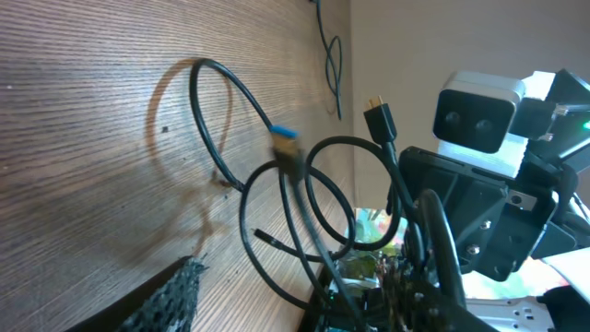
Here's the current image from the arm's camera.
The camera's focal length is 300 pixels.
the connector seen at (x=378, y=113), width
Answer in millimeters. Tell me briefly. Probably around 12 mm.
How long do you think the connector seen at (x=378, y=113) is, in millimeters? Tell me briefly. Looks like 25 mm.
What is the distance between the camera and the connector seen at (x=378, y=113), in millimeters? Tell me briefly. 157 mm, roughly.
